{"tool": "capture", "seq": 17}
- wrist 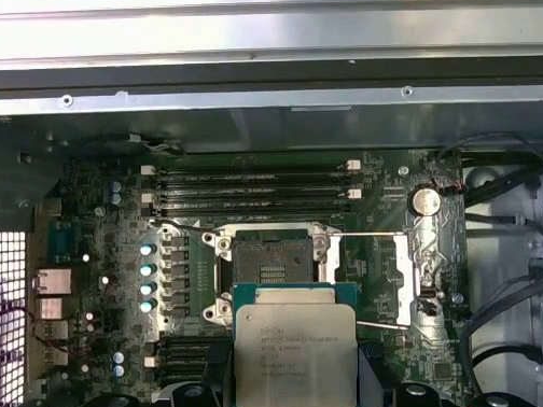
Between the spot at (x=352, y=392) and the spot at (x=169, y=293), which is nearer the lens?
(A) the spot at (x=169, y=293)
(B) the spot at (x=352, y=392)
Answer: B
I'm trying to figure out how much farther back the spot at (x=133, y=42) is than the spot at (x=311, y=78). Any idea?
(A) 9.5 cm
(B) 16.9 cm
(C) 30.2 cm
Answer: B
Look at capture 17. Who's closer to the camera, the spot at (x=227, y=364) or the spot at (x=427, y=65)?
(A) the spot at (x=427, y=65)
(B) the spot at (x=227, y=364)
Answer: B
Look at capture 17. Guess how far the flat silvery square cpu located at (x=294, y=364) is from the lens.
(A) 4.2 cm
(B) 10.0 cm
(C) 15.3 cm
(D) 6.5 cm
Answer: C
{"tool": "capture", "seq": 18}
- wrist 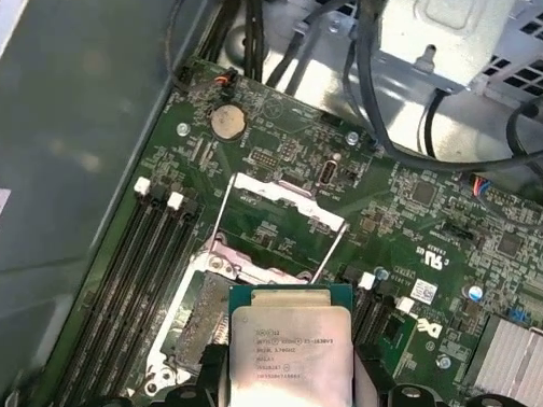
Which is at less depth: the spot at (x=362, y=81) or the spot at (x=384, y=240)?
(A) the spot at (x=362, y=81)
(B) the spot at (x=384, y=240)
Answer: A
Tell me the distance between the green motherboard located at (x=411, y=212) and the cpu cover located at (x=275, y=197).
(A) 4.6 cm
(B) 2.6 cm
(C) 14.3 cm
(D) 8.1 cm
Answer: D
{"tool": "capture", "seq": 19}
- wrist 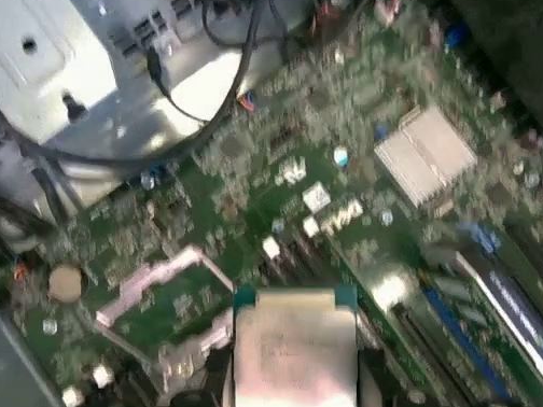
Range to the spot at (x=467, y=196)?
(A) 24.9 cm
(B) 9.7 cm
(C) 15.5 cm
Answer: A
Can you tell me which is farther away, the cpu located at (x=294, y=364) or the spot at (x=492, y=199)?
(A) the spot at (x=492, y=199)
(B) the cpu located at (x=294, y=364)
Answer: A
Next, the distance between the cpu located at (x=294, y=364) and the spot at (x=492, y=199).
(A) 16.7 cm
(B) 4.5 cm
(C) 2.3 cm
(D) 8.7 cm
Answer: A
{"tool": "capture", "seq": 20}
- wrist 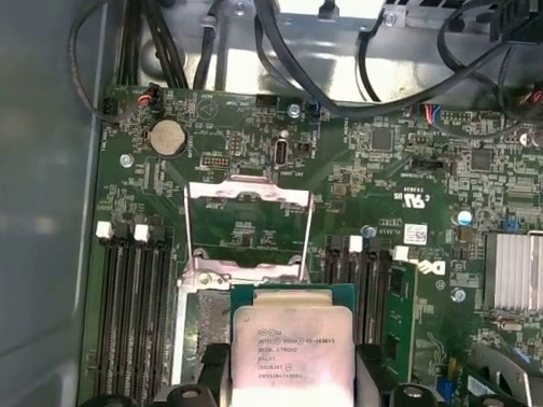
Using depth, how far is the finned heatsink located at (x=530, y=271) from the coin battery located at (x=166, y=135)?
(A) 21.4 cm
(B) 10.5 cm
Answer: A
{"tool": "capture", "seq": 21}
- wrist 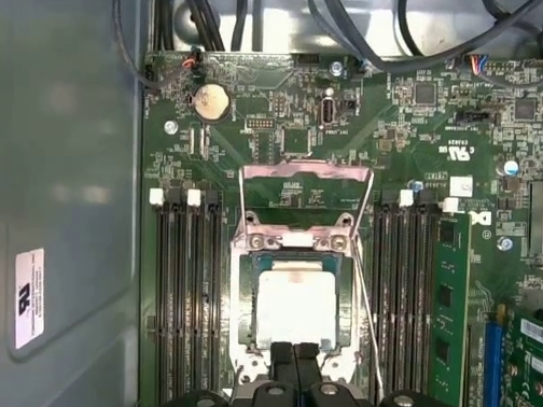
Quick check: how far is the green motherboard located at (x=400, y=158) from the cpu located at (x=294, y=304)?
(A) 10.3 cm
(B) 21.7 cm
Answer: A
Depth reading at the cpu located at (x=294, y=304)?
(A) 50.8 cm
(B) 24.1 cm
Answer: B
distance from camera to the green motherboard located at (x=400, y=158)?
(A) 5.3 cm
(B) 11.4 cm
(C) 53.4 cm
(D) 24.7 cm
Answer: D
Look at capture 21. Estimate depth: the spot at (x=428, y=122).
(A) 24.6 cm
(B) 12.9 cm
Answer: A
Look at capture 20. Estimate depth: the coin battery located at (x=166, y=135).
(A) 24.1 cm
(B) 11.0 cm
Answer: A
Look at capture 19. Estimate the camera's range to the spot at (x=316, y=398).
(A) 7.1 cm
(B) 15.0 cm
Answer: B
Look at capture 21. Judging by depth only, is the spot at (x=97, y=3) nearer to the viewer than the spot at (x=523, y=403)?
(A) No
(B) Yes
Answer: B
